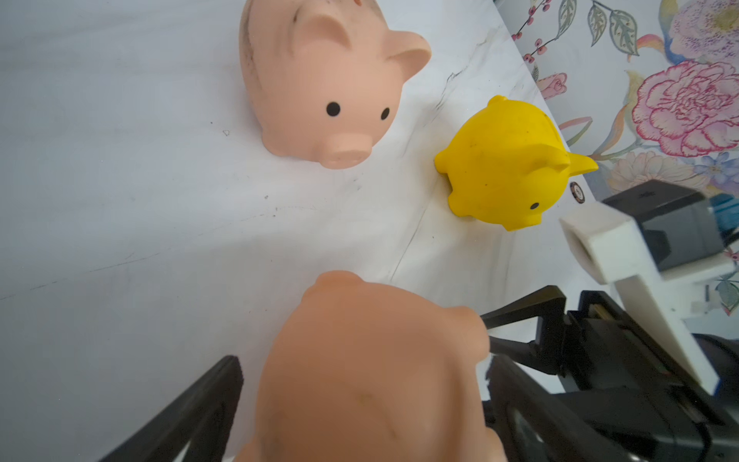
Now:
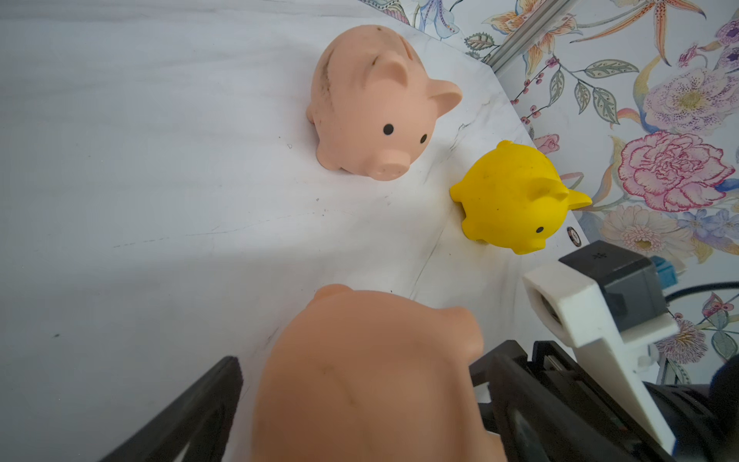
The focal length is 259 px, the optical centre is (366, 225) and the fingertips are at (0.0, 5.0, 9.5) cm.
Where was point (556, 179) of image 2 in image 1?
[556, 144]
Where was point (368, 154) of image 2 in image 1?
[315, 141]
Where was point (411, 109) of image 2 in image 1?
[361, 78]
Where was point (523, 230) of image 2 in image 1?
[515, 206]
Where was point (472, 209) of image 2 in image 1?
[459, 183]
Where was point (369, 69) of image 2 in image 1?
[292, 27]
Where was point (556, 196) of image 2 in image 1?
[555, 167]
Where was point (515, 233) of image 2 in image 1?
[507, 211]
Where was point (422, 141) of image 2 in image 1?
[384, 117]
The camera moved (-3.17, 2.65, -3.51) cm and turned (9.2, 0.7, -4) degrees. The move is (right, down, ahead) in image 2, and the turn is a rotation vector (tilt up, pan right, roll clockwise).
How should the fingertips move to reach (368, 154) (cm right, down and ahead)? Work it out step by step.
Same point in image 1: (315, 141)
Lens distortion: small
Corrected for the turn = (315, 141) rotated by (-9.2, -0.7, 4) degrees = (318, 182)
Disparity in x = 318 - 368 = -50 px
Pixels from centre = 318 - 366 = -48 px
Depth = (focal length * move right - pixels from centre * move ahead) / disparity = (259 * (-3.17) - (-48) * (-3.51)) / (-50) = (-821.03 - 168.48) / (-50) = -989.51 / (-50) = 19.8 cm
Right of the camera ~ 0.2 cm
Down from the camera ~ -5.1 cm
Offset = (right, down, depth) - fingertips = (0.2, -5.1, 19.8) - (0.0, 5.0, 9.5) = (0.2, -10.1, 10.3) cm
Between the fingers? no
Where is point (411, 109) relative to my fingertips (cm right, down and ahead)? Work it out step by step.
Same point in image 1: (361, 78)
Lens distortion: small
Corrected for the turn = (361, 78) rotated by (-9.2, -0.7, 4) degrees = (366, 129)
Disparity in x = 366 - 411 = -45 px
Pixels from centre = 366 - 366 = 0 px
Depth = (focal length * move right - pixels from centre * move ahead) / disparity = (259 * (-3.17) - 0 * (-3.51)) / (-45) = (-821.03 - 0) / (-45) = -821.03 / (-45) = 18.2 cm
Right of the camera ~ 3.2 cm
Down from the camera ~ -7.6 cm
Offset = (right, down, depth) - fingertips = (3.2, -7.6, 18.2) - (0.0, 5.0, 9.5) = (3.2, -12.6, 8.7) cm
Between the fingers? no
